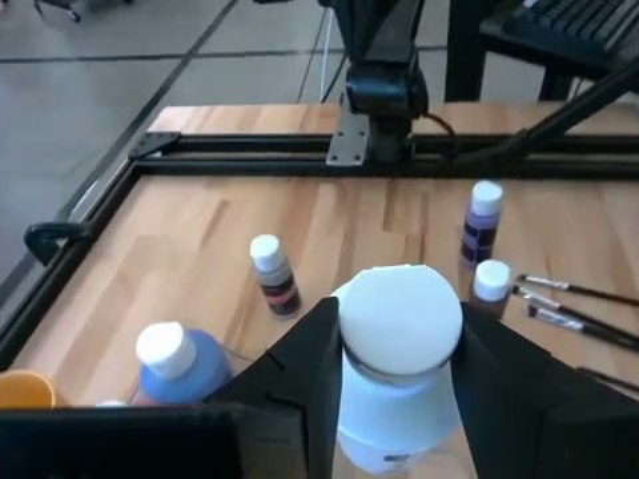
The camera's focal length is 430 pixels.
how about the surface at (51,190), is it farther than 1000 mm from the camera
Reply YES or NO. YES
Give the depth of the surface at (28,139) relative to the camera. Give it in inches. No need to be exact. Roughly 99 in from the viewpoint.
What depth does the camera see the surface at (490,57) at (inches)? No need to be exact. About 31 in from the camera.
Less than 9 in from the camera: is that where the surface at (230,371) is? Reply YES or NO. NO
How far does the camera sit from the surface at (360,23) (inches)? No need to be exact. 13 in, roughly.
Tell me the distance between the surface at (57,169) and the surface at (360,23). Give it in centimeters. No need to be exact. My estimate is 239 cm.
